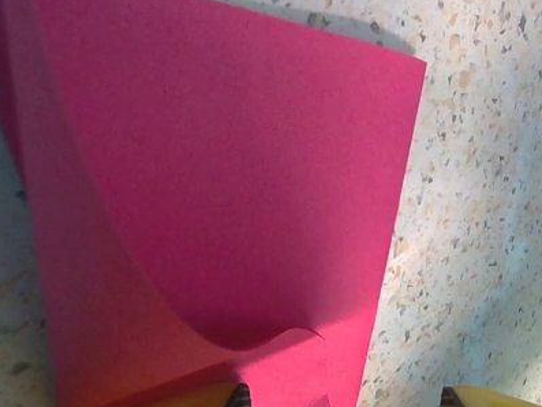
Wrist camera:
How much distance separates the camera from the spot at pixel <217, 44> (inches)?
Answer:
2.9 in.
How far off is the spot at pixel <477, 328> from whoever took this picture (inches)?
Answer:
6.2 in.
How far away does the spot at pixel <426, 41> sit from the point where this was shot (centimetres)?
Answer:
10.4 cm.
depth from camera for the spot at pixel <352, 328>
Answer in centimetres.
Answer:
11.2 cm.
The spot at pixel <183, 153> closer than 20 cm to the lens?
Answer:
Yes.
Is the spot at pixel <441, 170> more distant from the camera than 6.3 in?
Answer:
No.
